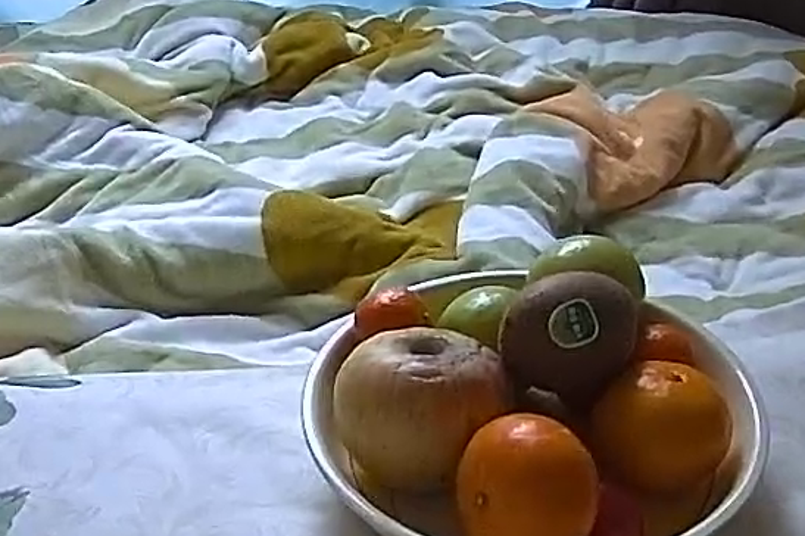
Would the white bowl near (751, 460) need to be nudged right or left to be horizontally centred in the image?
(A) right
(B) left
Answer:
B
Toward the white bowl near (751, 460): must the wrinkled apple shift left or right in the frame?
(A) left
(B) right
Answer:
B
which way does the kiwi need to move to get to the wrinkled apple? left or right?
(A) right
(B) left
Answer:
B
With the gripper fingers opening to 9 centimeters, is the wrinkled apple narrow enough to fit between them?
(A) Yes
(B) No
Answer:
A
To get the kiwi to the white bowl near (751, 460), which way does it have to go in the frame: down or up?
(A) down
(B) up
Answer:
A
